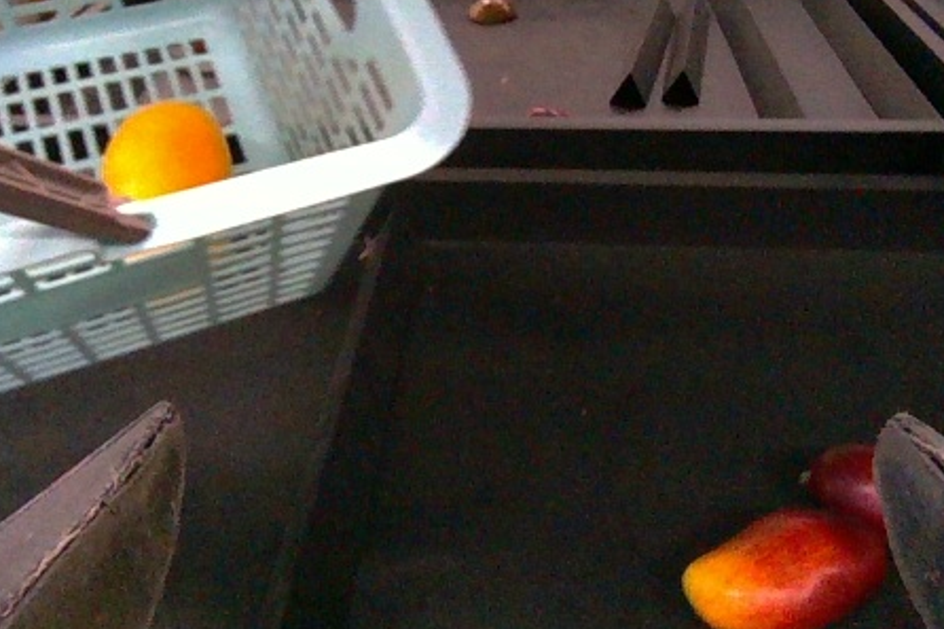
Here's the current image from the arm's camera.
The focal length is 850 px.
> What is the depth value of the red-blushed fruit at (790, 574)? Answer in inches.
18.6
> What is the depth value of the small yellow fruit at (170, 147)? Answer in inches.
15.7
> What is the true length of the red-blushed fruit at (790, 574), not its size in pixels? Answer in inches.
4.5
